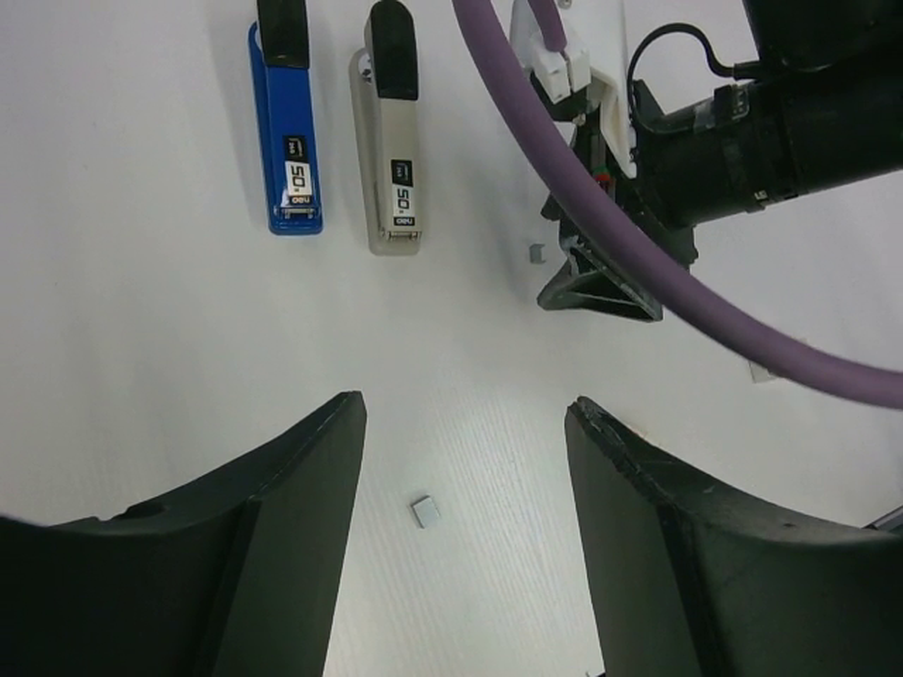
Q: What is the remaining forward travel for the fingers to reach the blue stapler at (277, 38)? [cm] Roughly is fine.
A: approximately 25 cm
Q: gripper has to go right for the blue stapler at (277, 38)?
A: no
